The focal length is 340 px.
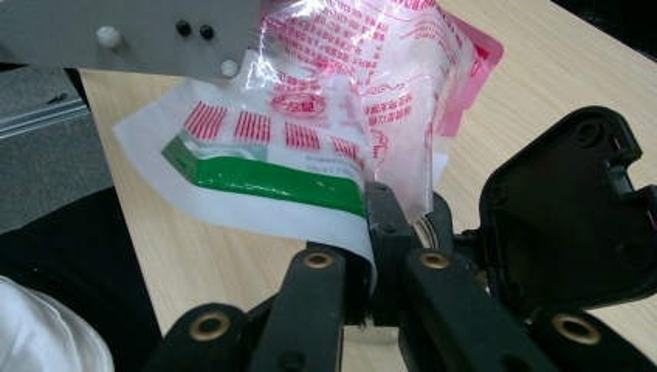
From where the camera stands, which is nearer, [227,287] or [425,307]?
[425,307]

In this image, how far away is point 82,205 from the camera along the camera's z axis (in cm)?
35.0

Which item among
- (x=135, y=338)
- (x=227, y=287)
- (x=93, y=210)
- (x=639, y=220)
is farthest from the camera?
(x=93, y=210)

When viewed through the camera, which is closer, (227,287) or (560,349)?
(560,349)

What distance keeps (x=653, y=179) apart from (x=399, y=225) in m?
0.361

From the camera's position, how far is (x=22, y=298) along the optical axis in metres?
0.245

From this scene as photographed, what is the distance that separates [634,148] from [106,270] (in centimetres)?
37.1

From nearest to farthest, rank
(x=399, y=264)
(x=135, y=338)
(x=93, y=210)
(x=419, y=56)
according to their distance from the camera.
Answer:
(x=399, y=264) < (x=419, y=56) < (x=135, y=338) < (x=93, y=210)

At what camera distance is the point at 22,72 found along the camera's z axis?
1206 mm

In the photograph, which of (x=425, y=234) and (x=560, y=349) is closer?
(x=560, y=349)

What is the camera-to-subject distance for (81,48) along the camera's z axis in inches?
3.56

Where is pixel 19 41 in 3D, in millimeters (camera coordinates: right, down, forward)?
(-78, -37, 84)

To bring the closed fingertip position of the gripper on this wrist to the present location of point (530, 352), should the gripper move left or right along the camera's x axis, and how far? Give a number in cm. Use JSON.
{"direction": "right", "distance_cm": 2.1}

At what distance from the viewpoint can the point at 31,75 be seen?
120.4 cm

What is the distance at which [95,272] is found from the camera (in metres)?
0.304

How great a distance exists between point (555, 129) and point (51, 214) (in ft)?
1.434

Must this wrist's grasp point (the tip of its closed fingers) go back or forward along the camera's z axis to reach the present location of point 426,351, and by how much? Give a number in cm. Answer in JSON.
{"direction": "back", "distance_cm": 4.4}

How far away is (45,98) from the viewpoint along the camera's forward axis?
1151mm

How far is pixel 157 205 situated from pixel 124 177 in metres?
0.043

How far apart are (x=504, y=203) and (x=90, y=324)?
329 millimetres

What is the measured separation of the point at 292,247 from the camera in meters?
0.257

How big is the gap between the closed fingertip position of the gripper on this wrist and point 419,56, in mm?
74

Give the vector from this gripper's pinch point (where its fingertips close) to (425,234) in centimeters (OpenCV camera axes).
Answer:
(4.5, 1.8, 7.3)

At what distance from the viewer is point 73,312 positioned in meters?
0.266

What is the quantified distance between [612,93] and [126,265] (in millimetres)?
537

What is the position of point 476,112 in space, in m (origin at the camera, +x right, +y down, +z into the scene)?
(0.154, -0.077, 0.345)

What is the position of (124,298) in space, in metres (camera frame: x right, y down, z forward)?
(-0.181, 0.100, 0.298)
